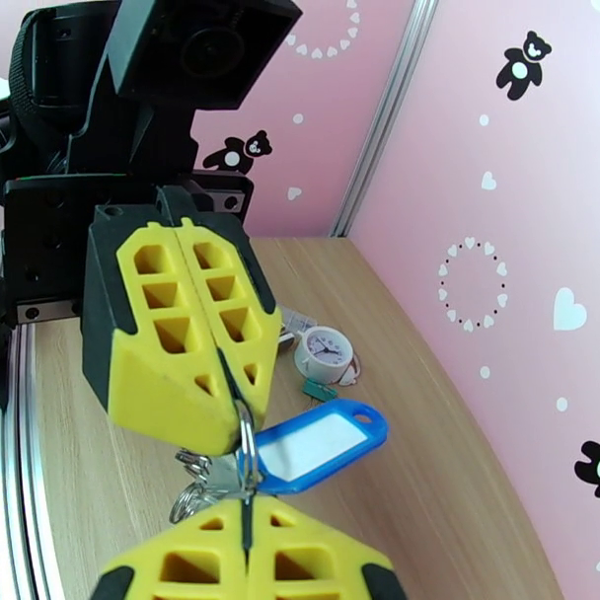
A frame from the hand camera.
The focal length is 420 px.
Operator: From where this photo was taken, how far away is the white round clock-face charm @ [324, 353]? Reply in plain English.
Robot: The estimated depth of the white round clock-face charm @ [324, 353] from the camera is 645 mm.
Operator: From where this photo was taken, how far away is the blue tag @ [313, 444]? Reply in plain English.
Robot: The estimated depth of the blue tag @ [313, 444] from the camera is 102 mm.
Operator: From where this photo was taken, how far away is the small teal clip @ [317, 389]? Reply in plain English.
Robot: The estimated depth of the small teal clip @ [317, 389] from the camera is 615 mm.
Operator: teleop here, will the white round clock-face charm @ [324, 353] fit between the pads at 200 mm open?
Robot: yes
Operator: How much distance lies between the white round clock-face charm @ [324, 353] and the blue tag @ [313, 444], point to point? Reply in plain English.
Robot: From the white round clock-face charm @ [324, 353] to the blue tag @ [313, 444] it is 555 mm.
